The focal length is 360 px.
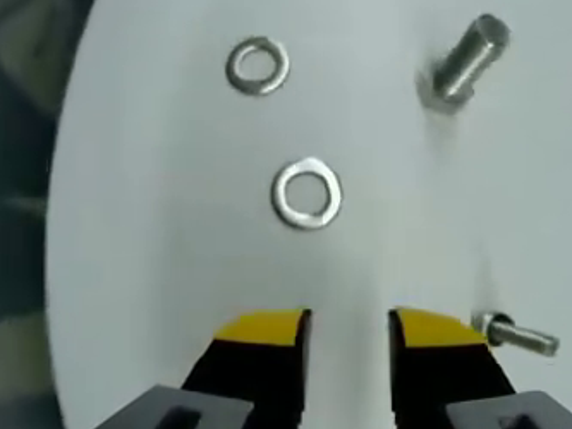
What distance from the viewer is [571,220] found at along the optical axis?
175 millimetres

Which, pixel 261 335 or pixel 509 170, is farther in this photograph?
pixel 509 170

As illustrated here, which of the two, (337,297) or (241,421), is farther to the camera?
(337,297)

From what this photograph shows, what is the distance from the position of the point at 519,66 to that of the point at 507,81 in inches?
0.72

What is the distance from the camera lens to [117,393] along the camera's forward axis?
17.5 cm

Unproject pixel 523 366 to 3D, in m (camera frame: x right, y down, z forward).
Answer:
(0.132, 0.096, 0.168)

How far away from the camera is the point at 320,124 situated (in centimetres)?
18.6

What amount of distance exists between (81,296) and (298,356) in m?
0.151

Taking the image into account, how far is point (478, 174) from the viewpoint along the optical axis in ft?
0.591

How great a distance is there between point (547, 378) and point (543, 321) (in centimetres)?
4.0

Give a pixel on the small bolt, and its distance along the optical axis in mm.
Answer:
(514, 335), 137 mm

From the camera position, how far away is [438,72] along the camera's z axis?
169mm

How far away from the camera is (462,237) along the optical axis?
0.177 metres

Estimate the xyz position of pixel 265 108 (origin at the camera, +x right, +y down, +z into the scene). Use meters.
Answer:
(-0.012, -0.055, 0.187)

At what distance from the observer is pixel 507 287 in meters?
0.173

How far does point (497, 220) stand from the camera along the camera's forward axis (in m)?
0.177

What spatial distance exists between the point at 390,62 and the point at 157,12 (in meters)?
0.150

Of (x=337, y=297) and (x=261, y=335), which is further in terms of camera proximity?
(x=337, y=297)
